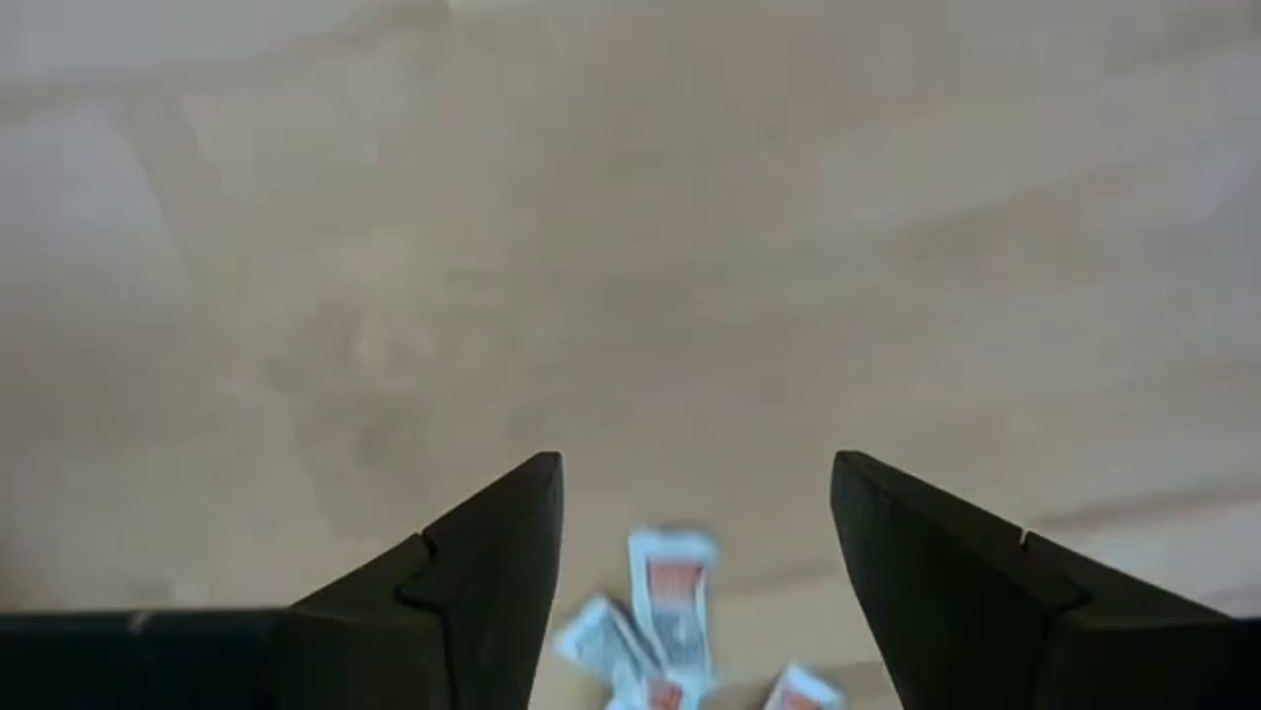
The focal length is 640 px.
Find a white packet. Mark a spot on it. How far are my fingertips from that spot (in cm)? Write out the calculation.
Where the fingertips would meet: pixel (695, 473), depth: about 11.0 cm
White packet: pixel (672, 555), depth: about 21.3 cm
Forward = object depth - fingertip depth = 21.3 - 11.0 = 10.3 cm
Right of the fingertips: about 0.2 cm
Down from the fingertips: about 4.5 cm
Total distance = sqrt(forward^2 + right^2 + down^2) = sqrt(10.3^2 + 0.2^2 + 4.5^2) = 11.2 cm
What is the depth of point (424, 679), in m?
0.055
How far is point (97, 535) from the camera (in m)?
0.204
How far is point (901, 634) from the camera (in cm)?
8.4
